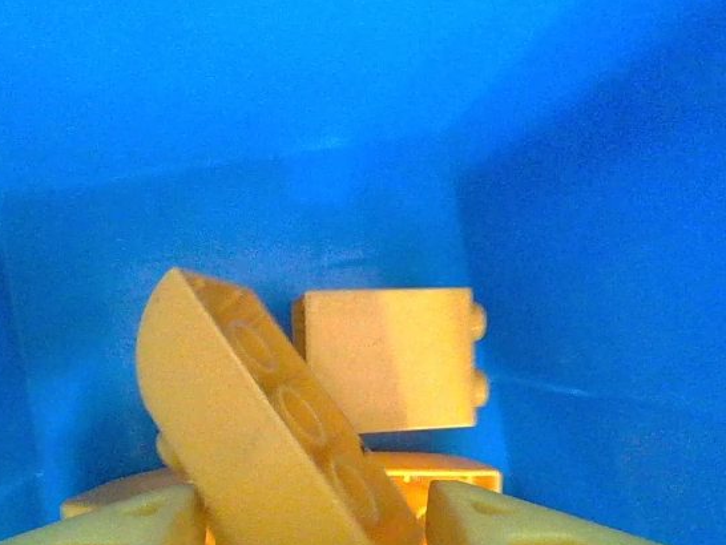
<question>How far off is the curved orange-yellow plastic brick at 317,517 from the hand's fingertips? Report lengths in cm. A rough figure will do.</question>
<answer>It's 2cm.</answer>
